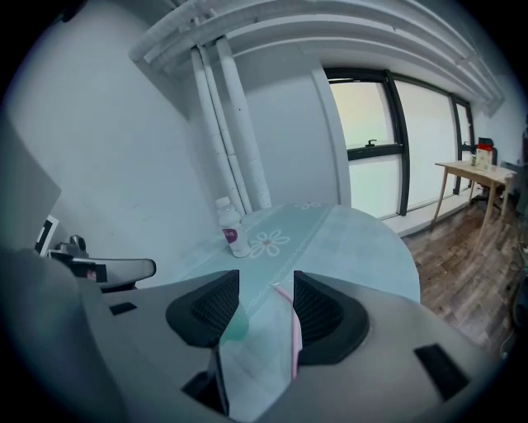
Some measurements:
(1) How much distance separates the camera from the bottle, in m? Round it.
Solution: 0.34
(2) How wide does the hand have to open to take the bottle, in m? Round it.
Solution: 0.06
(3) Along whichever side is longest, how long is the bottle, in m? Round it.
Solution: 0.19
